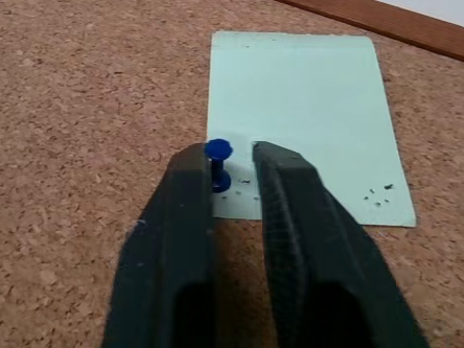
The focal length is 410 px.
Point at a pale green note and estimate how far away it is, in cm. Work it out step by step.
Location: (310, 120)
Opposite edges: (207, 124), (393, 131)
Span in the image = √((393 - 207)² + (131 - 124)²) = 186 px
Real span ≈ 5.2 cm
Depth = focal length · real span / span in the image = 410 · 5.2 / 186 = 11.5 cm
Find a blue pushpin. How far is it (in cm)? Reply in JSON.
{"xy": [216, 154], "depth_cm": 9.3}
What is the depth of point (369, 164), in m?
0.11
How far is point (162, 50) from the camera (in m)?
0.14
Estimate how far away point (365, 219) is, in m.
0.10
